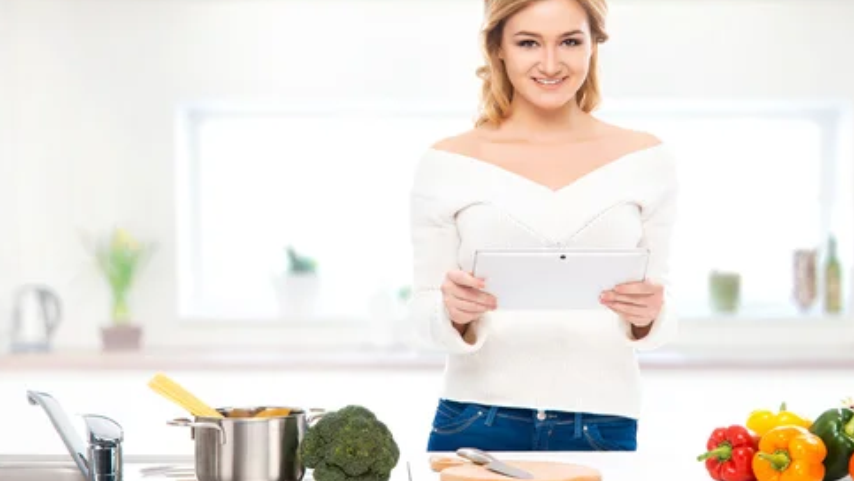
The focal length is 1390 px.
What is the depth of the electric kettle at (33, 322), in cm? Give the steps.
Opposite edges: (36, 284), (36, 352)
Physical span ≈ 26.2 cm
Span in pixels = 352 - 284 = 68 px
Depth = focal length * physical span / span in pixels = 1390 * 26.2 / 68 = 535.6 cm
